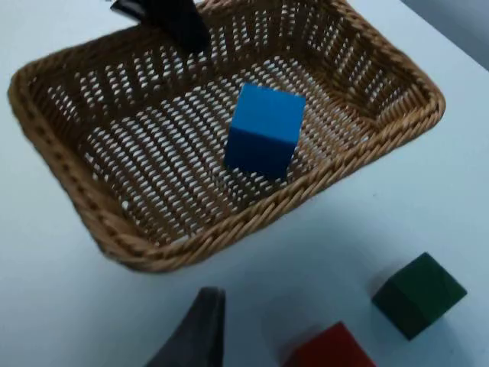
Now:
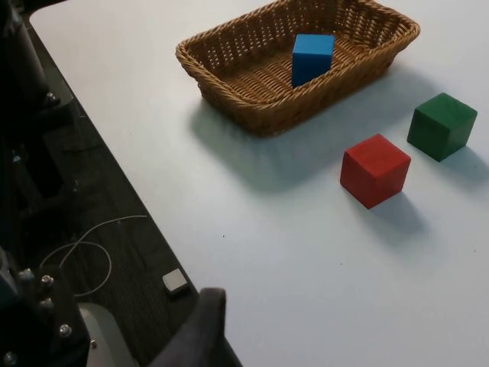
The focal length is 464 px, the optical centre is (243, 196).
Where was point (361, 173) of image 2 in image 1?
out of view
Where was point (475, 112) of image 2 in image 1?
[464, 292]
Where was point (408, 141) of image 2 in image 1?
[374, 300]
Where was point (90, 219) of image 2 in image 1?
out of view
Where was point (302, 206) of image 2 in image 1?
out of view
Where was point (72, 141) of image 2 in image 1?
out of view
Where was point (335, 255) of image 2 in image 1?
out of view
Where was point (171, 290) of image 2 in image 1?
hidden
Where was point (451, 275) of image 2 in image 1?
out of view
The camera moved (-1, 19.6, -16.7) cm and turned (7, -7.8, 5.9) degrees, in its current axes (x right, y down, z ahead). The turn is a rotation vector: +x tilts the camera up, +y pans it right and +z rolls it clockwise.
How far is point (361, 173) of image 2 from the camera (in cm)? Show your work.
In image 1: out of view, so can't triangulate
Depth ≈ 47.8 cm
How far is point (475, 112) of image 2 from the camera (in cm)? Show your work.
In image 1: (464, 292)
Lens distortion: small
With the camera's turn undone = (464, 292) rotated by (-7, 7.8, -5.9) degrees = (570, 334)
Parallax in y = 334 - 112 = 222 px
Pixels from centre = 334 - 196 = 138 px
Depth = (focal length * move down - pixels from centre * move ahead) / parallax = (464 * 19.6 - 138 * (-16.7)) / 222 = (9094.4 - (-2304.6)) / 222 = 11399 / 222 = 51.3 cm
